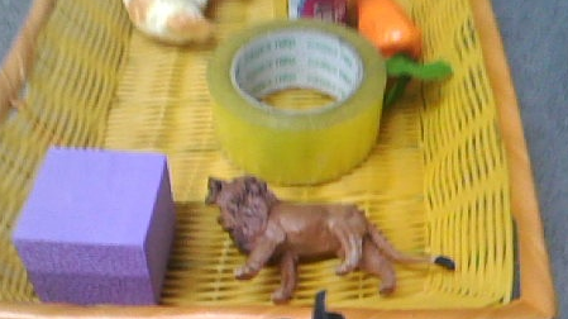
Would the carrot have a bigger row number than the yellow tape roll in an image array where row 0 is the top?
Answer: no
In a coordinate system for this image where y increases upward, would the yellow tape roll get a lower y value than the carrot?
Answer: yes
